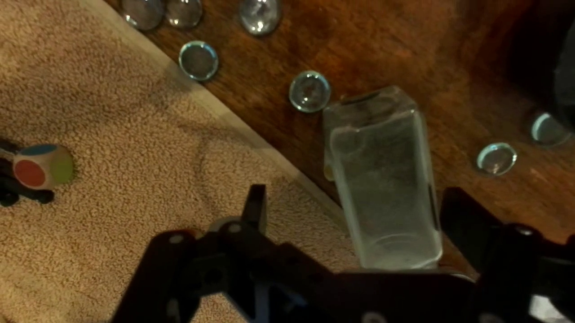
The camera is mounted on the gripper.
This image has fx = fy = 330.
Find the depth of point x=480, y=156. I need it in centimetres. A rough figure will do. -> About 18 cm from the camera.
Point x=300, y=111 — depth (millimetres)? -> Looks like 175 mm.
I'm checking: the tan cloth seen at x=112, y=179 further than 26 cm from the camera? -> No.
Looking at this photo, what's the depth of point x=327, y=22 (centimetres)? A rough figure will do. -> 16 cm, roughly.
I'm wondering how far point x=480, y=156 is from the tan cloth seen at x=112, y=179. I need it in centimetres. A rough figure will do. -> Roughly 21 cm in a straight line.
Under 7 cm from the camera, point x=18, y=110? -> No.
